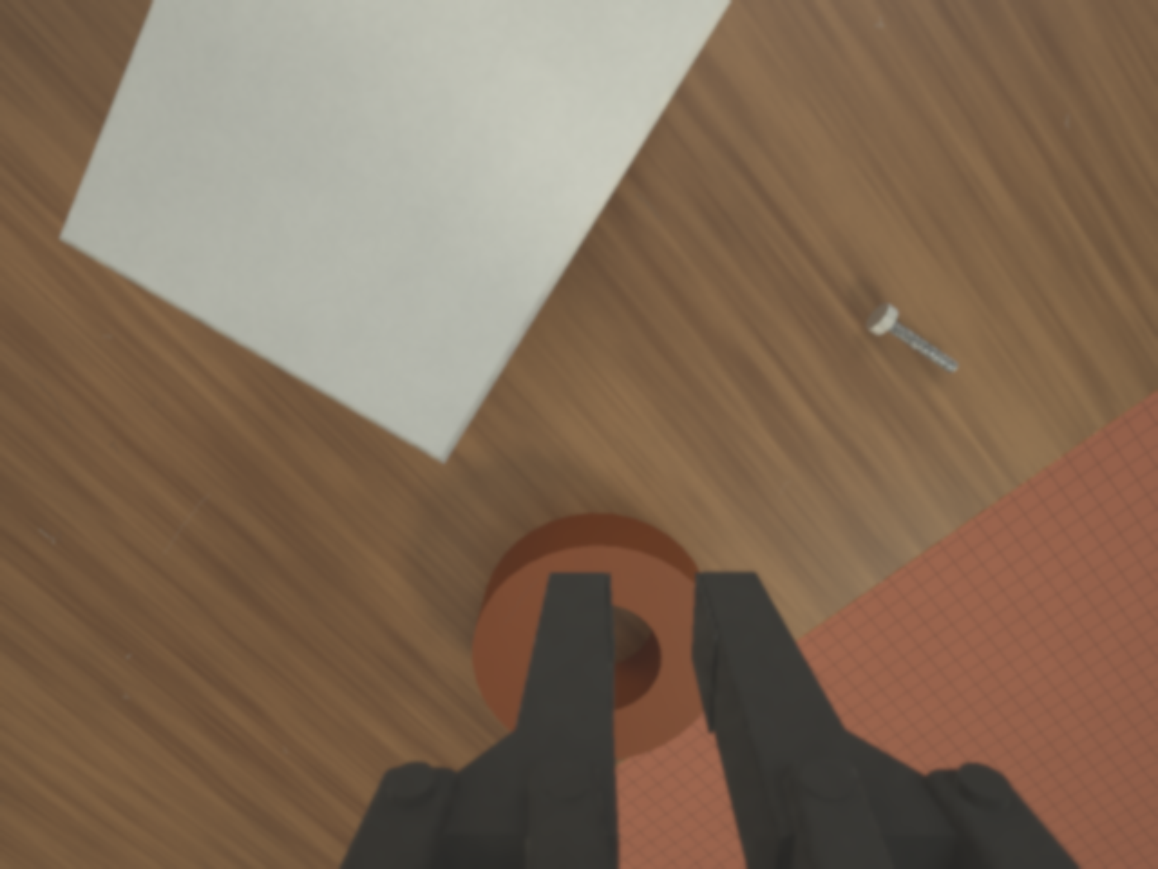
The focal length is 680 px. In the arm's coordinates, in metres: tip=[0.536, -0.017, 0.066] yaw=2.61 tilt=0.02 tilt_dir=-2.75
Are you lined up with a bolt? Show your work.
Bolt: pixel (889, 323)
Spot straight below the gripper: (626, 472)
Error right in the picture ≈ 0.060 m
Error up in the picture ≈ 0.039 m
Picture right, in the arm's axes = (cos(yaw), sin(yaw)) = (cos(2.61), sin(2.61)) = (-0.862, 0.507)
Picture up, in the arm's axes = (-sin(yaw), cos(yaw)) = (-0.507, -0.862)
Move = error right × picture right + error up × picture up = 0.060 × (-0.862, 0.507) + 0.039 × (-0.507, -0.862) = (-0.071, -0.003) m
New position = tip + move = (0.536, -0.017) + (-0.071, -0.003) = (0.465, -0.020) m
Length of the move = √((-0.071)² + (-0.003)²) = 0.071 m
Lined up (within 0.02 m)? 0.071 ≥ 0.02, so no
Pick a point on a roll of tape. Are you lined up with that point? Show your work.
Roll of tape: pixel (637, 585)
Spot straight below the gripper: (626, 472)
Error right in the picture ≈ 0.002 m
Error up in the picture ≈ -0.022 m
Picture right, in the arm's axes = (cos(yaw), sin(yaw)) = (cos(2.61), sin(2.61)) = (-0.862, 0.507)
Picture up, in the arm's axes = (-sin(yaw), cos(yaw)) = (-0.507, -0.862)
Move = error right × picture right + error up × picture up = 0.002 × (-0.862, 0.507) + (-0.022) × (-0.507, -0.862) = (0.009, 0.020) m
New position = tip + move = (0.536, -0.017) + (0.009, 0.020) = (0.545, 0.003) m
Length of the move = √(0.009² + 0.020²) = 0.022 m
Lined up (within 0.02 m)? 0.022 ≥ 0.02, so no
